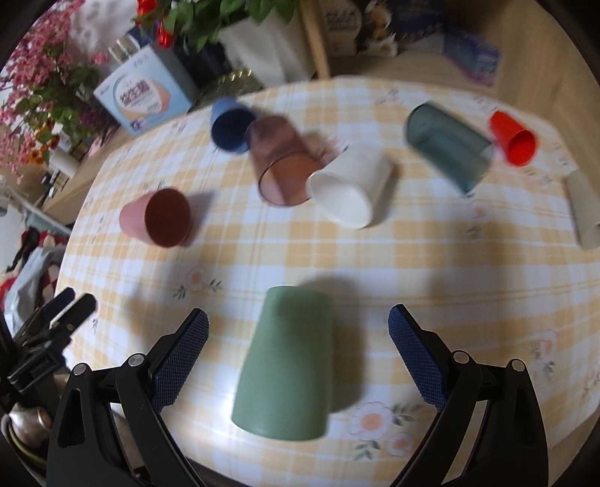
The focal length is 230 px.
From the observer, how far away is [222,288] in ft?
0.761

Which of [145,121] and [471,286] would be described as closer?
[471,286]

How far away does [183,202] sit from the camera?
26.2cm

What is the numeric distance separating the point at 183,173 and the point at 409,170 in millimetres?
328

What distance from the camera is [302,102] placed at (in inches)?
12.89

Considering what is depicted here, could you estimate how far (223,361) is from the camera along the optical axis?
7.93 inches

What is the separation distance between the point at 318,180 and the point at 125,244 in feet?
1.059

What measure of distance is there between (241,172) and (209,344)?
0.215 metres

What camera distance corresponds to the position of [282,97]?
13.65 inches

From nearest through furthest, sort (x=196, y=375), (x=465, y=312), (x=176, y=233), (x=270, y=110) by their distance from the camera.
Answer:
1. (x=465, y=312)
2. (x=196, y=375)
3. (x=176, y=233)
4. (x=270, y=110)

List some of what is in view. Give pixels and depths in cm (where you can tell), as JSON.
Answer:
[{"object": "white cup", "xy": [348, 184]}, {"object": "green cup", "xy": [286, 365]}, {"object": "brown cup", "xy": [281, 165], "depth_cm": 20.4}]

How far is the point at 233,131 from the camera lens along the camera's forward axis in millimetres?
297

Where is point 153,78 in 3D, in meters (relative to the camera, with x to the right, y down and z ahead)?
(-0.361, -0.431, 0.381)

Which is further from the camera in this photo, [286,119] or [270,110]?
[270,110]

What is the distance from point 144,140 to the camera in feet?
1.472

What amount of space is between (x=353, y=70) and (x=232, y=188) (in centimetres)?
38.9

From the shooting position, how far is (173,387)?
6.9 centimetres

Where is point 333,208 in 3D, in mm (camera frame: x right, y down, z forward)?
(37, -41, 227)
